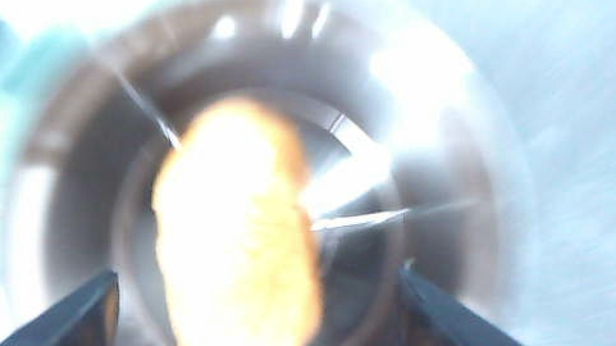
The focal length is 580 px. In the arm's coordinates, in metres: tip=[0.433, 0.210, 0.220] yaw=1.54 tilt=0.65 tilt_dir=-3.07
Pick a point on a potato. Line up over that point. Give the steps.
Potato: pixel (236, 241)
Where the gripper would land: (269, 295)
Error right in the image ≈ -0.009 m
Error up in the image ≈ 0.016 m
Image right, in the arm's axes = (cos(yaw), sin(yaw)) = (cos(1.54), sin(1.54)) = (0.031, 1.000)
Image up, in the arm's axes = (-sin(yaw), cos(yaw)) = (-1.000, 0.031)
Move = error right * image right + error up * image up = -0.009 * (0.031, 1.000) + 0.016 * (-1.000, 0.031) = (-0.016, -0.009) m
New position = tip + move = (0.433, 0.210) + (-0.016, -0.009) = (0.417, 0.201) m
Length of the move = sqrt((-0.016)^2 + (-0.009)^2) = 0.018 m
Lined up already (within 0.02 m)? 0.018 < 0.02, so yes
